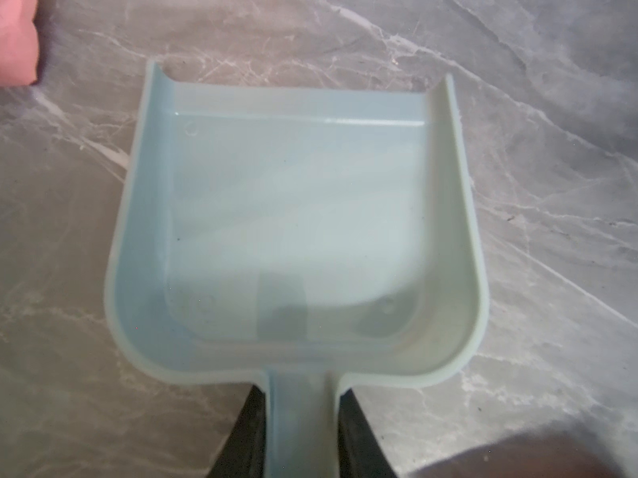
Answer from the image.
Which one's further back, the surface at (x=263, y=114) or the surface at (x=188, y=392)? surface at (x=263, y=114)
